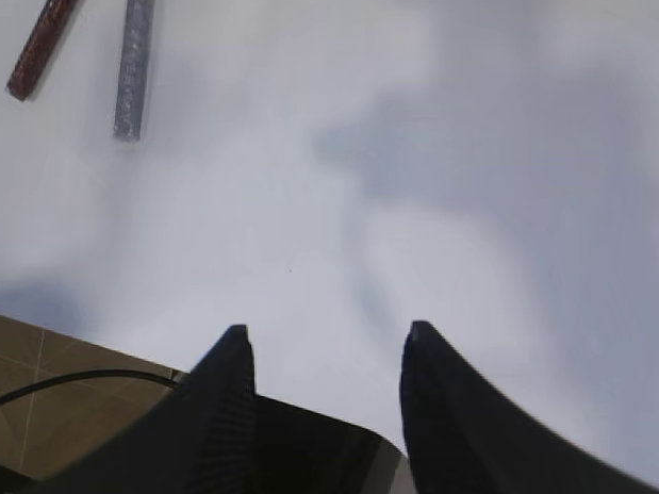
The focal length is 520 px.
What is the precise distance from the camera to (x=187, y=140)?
0.35 meters

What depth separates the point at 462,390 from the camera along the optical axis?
8.9 cm

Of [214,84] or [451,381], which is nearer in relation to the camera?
[451,381]

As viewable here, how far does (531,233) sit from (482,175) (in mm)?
43

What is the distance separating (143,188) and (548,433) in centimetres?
32.6

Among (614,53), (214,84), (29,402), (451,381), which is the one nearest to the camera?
(451,381)

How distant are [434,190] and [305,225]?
83 mm

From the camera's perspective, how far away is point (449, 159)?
0.31m

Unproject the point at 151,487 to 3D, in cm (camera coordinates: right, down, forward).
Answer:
(-2.1, 2.8, 6.3)

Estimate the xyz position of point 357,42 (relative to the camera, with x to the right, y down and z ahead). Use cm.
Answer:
(1.7, -12.6, 31.8)

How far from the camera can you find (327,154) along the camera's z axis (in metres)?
0.32

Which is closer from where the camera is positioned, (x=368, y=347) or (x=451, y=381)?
(x=451, y=381)

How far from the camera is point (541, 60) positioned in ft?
0.96

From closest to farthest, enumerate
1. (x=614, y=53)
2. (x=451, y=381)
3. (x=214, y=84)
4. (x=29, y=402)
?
(x=451, y=381) < (x=614, y=53) < (x=214, y=84) < (x=29, y=402)

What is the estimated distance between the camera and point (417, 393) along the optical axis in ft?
0.34

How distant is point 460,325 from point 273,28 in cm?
21.8

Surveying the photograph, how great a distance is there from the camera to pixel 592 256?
0.29 m

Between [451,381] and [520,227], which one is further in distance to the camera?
[520,227]

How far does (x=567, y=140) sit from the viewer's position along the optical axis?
29.2 centimetres

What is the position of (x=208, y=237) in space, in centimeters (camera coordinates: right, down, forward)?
(-8.0, -0.6, 34.4)

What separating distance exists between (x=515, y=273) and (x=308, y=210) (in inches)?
5.06

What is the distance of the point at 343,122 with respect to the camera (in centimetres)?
32.1

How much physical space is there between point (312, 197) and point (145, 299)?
13.5cm
